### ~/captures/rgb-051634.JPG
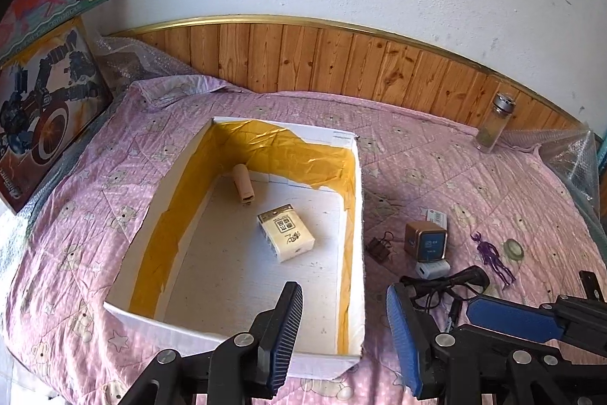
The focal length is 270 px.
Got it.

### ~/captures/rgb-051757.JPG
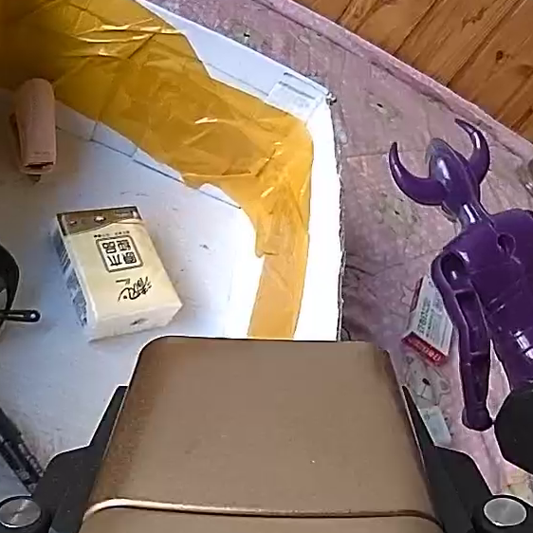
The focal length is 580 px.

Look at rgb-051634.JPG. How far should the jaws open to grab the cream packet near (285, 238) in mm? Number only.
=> 54
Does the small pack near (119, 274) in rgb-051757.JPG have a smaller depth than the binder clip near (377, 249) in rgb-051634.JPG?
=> Yes
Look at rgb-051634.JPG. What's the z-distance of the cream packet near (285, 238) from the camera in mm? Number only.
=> 349
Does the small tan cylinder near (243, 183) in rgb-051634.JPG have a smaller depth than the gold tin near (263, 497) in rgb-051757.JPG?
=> No
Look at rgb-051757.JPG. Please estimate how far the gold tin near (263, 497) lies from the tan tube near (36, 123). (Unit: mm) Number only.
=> 333
